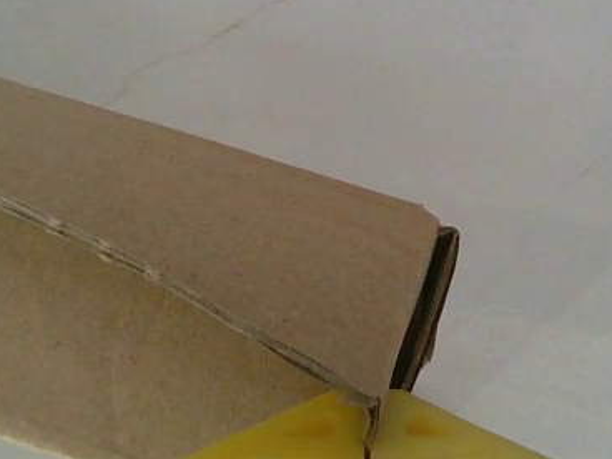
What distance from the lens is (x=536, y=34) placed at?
299 millimetres

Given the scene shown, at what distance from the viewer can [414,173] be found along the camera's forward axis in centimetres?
28.2

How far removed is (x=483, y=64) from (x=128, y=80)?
0.554ft

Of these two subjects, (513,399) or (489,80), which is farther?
(489,80)

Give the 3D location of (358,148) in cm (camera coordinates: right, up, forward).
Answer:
(2.4, 3.6, 28.9)

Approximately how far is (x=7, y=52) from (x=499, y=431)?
0.29 metres

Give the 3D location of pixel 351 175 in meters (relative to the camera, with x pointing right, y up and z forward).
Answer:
(0.020, 0.024, 0.285)

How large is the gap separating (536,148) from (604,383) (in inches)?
4.00

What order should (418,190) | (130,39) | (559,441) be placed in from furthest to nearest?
1. (130,39)
2. (418,190)
3. (559,441)

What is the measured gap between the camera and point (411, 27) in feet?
1.01

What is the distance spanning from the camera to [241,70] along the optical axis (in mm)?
312

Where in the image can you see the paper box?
[82,228]

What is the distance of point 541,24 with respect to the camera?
0.30 metres

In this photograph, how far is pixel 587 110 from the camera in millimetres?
282

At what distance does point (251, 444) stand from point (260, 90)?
0.809 feet

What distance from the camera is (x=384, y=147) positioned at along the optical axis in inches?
11.34

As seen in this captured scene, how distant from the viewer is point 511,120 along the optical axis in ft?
0.94

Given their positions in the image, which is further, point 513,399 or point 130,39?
point 130,39
